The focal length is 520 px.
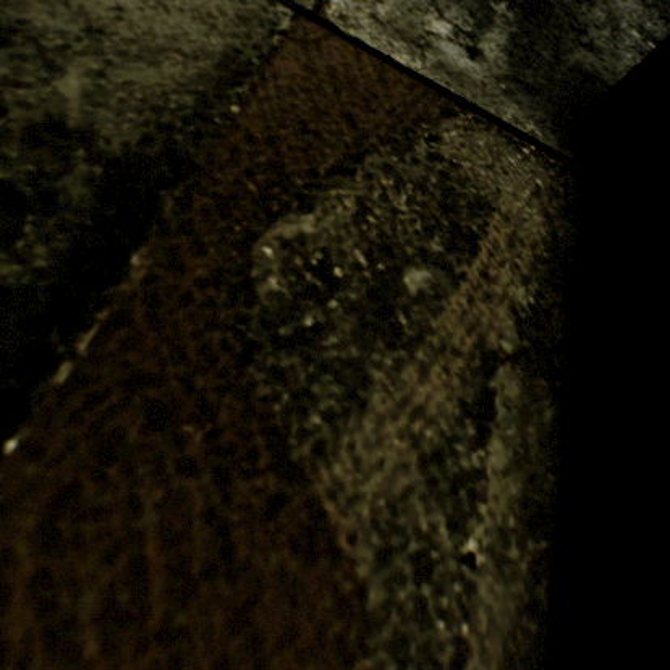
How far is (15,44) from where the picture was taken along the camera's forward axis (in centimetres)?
196

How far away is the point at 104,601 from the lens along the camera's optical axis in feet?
4.73

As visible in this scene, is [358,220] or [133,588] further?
[358,220]

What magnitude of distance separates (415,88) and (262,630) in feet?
8.69

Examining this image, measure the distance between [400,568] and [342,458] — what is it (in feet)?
1.27

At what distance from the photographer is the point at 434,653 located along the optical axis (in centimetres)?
173

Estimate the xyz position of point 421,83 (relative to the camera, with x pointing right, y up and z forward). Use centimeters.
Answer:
(50, 147, 291)

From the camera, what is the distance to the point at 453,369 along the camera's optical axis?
7.14 feet

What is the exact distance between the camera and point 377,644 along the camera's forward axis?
66.0 inches

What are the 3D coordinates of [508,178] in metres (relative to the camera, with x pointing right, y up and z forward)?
(0.95, 0.86, 2.81)

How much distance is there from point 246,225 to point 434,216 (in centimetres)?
95

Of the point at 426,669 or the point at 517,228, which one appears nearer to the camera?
the point at 426,669

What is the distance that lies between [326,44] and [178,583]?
2.59m

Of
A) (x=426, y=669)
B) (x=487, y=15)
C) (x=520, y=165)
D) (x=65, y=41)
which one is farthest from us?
(x=487, y=15)

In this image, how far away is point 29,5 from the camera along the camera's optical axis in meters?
2.05

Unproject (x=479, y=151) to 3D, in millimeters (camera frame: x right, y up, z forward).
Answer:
(798, 1022, 2812)

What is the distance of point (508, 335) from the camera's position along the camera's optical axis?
2363 millimetres

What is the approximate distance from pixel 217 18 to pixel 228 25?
0.06 m

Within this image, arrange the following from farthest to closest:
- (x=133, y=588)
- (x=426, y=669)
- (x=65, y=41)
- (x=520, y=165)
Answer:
(x=520, y=165)
(x=65, y=41)
(x=426, y=669)
(x=133, y=588)

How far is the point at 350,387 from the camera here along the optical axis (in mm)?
1963

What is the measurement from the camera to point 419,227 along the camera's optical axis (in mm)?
2416

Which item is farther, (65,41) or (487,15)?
(487,15)

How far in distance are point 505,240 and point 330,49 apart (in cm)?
139
